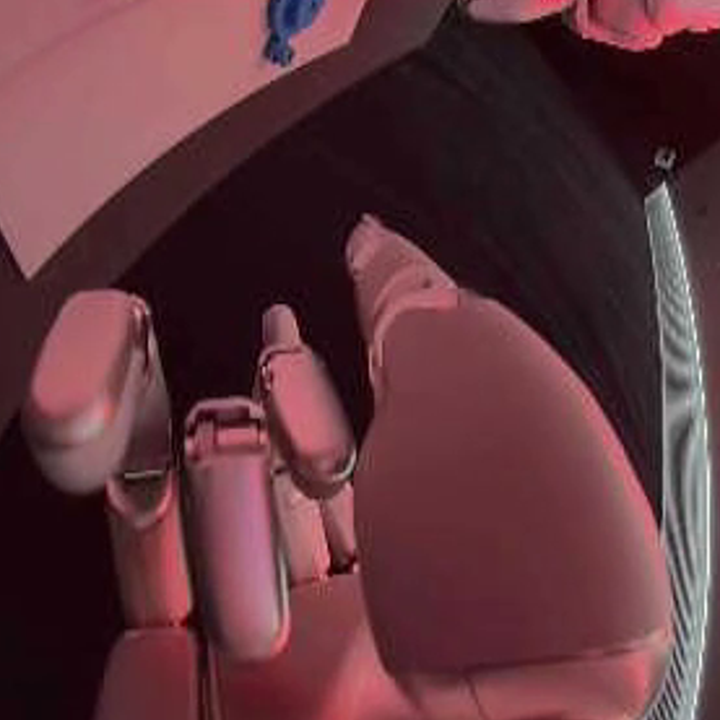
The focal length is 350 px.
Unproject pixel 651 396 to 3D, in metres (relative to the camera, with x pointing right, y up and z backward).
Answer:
(1.367, -0.136, -1.299)

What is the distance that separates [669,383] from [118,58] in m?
2.068

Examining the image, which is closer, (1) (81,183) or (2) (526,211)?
(1) (81,183)

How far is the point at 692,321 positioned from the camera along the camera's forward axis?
1.341 metres

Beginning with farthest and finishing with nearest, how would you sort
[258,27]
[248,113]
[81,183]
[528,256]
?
[528,256] → [248,113] → [258,27] → [81,183]

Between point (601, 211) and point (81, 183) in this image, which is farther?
point (601, 211)

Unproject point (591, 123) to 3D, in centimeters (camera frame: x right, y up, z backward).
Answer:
(159.9, 134.8, -191.9)

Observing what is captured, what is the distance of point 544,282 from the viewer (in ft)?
3.576

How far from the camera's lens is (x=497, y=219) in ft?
3.455

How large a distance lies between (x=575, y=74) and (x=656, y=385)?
1807mm

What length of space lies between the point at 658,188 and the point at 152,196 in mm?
3133

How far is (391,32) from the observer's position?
0.473 meters

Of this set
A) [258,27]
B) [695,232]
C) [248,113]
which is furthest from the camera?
[695,232]

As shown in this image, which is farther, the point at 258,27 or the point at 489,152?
the point at 489,152

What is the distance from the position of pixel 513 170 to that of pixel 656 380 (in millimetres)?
1133

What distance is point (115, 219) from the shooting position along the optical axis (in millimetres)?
232

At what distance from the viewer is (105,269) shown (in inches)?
9.93

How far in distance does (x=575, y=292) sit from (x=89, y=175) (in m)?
1.407

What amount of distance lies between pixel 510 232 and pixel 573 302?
34.3cm

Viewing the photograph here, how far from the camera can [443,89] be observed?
1129 millimetres

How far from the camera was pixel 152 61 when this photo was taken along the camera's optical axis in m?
0.161

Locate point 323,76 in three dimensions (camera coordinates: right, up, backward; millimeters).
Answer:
(-52, 296, -403)

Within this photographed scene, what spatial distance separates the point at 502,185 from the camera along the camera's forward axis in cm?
112.6
